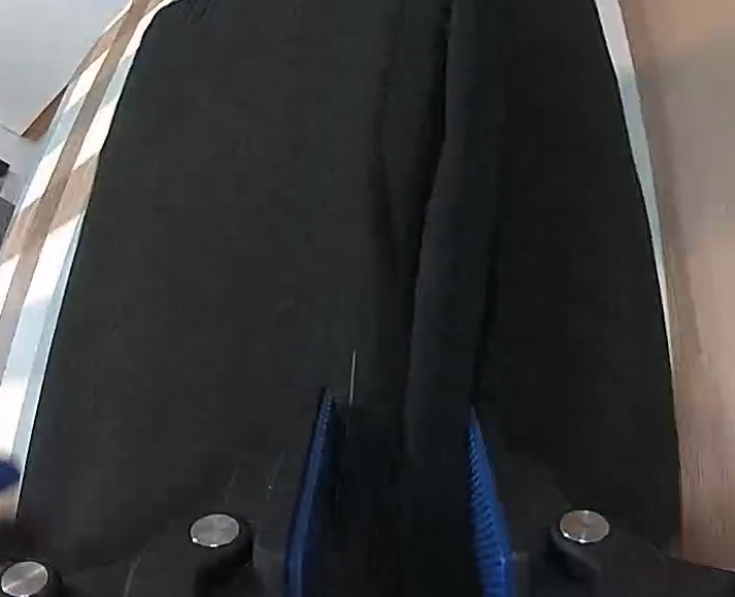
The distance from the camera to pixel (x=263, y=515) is eight centimetres.
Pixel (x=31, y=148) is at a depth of two hundred sixty-eight centimetres.
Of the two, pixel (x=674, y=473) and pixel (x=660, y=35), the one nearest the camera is pixel (x=674, y=473).
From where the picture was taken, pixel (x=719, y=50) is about fourteen centimetres away.
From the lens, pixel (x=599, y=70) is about sixteen centimetres away.
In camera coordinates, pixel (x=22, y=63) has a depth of two hundred twenty-six centimetres.
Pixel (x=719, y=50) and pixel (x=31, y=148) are three hundred thirteen centimetres apart.
